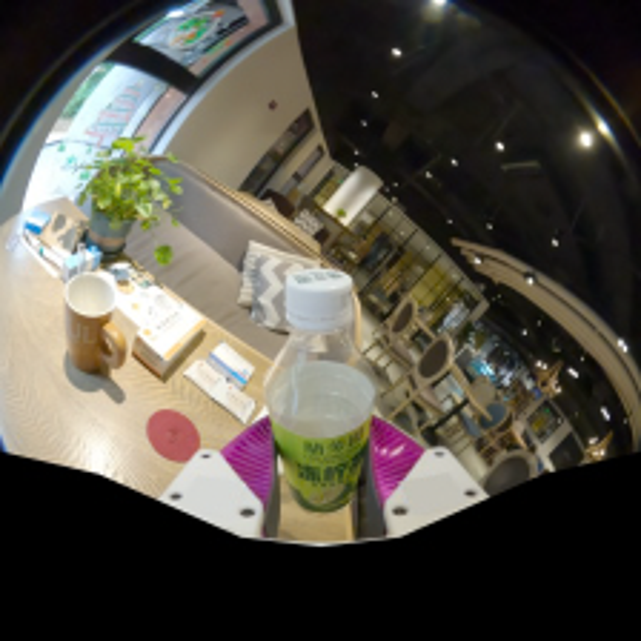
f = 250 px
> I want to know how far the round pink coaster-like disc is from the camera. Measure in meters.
About 0.30 m
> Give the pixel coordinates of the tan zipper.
No tan zipper in this image
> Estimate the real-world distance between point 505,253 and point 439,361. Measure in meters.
About 3.01 m
